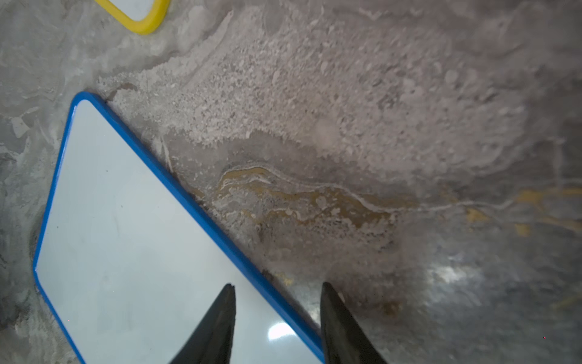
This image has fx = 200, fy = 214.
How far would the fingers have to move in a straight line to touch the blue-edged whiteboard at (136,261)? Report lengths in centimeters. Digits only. 12.1
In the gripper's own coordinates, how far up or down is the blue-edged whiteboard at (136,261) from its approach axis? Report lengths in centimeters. 3.0 down
